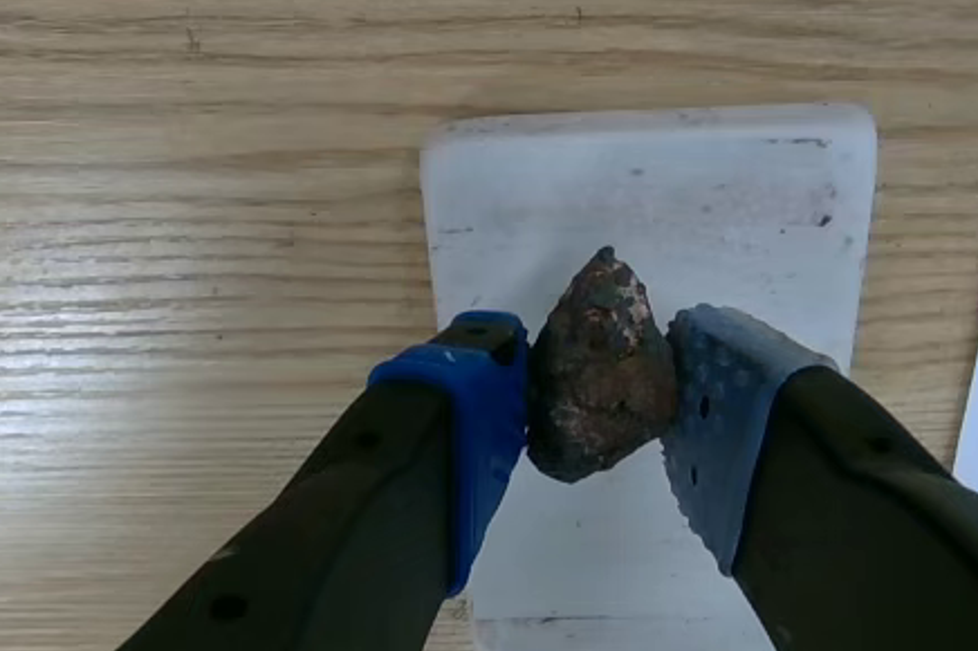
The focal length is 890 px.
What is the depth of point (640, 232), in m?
0.117
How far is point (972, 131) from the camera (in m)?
0.124
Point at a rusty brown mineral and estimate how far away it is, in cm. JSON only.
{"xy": [602, 362], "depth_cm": 12.1}
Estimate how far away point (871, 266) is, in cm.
13.4
